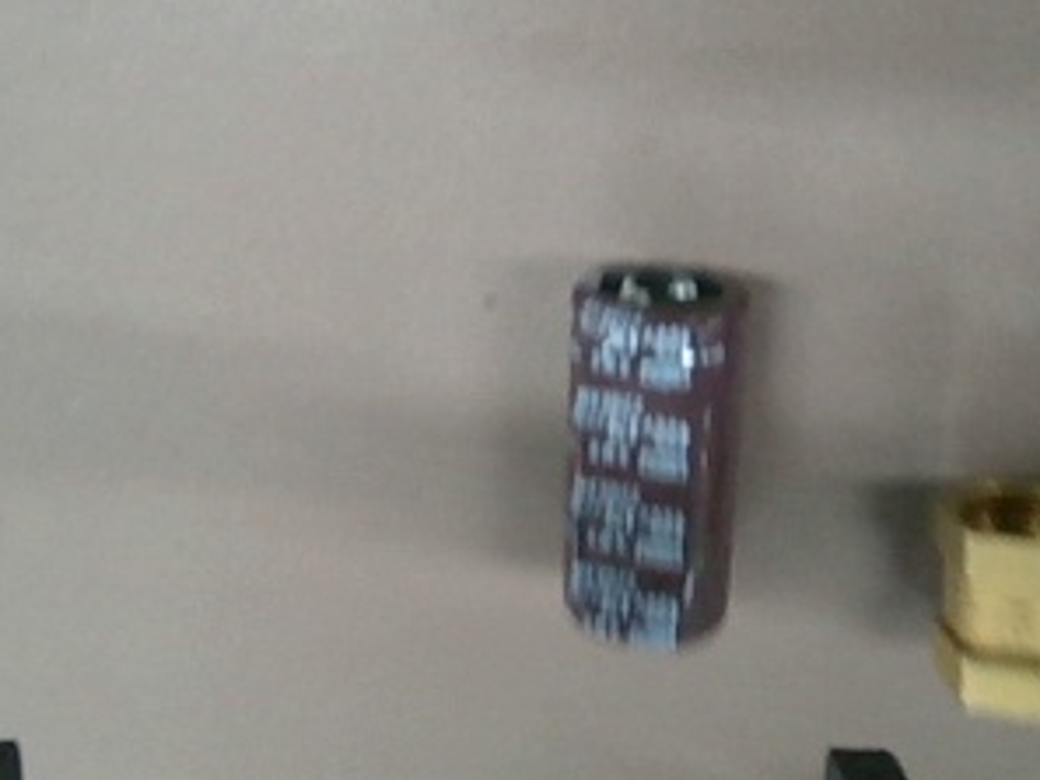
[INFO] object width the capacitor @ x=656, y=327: 2.7cm.
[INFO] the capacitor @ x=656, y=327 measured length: 6.4cm.
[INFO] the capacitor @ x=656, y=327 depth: 21.4cm.
